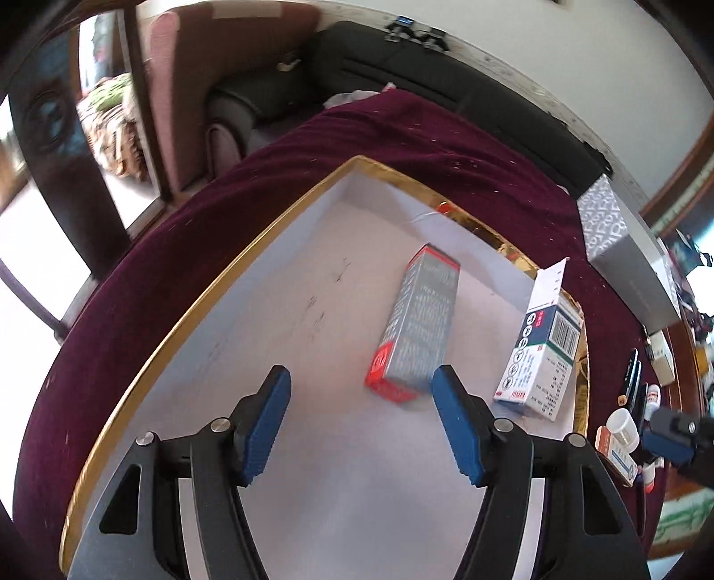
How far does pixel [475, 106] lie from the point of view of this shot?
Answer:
92.8 cm
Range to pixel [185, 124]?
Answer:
75.6 cm
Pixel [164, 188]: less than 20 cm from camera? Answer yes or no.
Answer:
no
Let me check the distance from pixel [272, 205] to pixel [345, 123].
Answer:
17.1 cm
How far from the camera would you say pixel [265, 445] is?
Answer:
7.6 cm
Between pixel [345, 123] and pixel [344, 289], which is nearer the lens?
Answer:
pixel [344, 289]
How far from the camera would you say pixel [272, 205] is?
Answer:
17.1 cm
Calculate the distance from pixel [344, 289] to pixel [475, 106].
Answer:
129.2 cm
